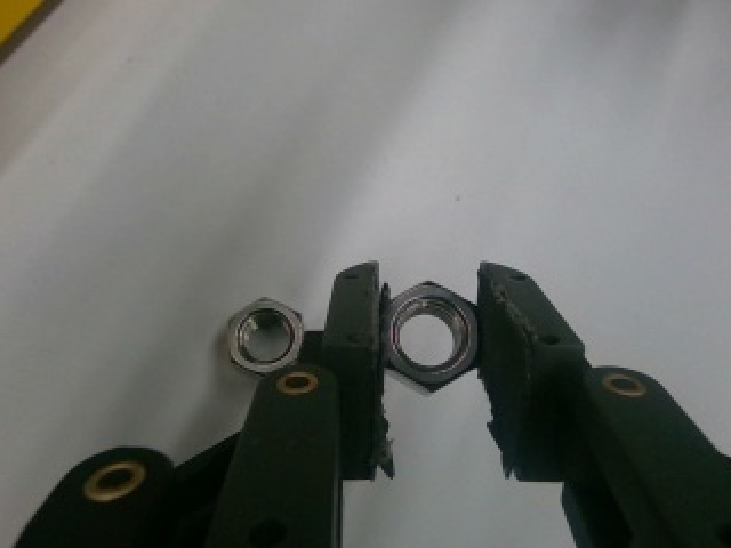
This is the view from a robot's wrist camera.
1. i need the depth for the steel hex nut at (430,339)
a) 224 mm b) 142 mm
b
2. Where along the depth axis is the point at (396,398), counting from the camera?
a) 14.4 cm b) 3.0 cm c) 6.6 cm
a
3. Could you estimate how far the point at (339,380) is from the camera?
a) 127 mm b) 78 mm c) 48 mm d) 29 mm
b
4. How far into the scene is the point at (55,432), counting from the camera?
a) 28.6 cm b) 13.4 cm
b
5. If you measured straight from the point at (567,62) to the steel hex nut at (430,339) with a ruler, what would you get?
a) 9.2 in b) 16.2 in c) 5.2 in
c
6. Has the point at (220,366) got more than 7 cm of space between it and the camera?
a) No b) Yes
b
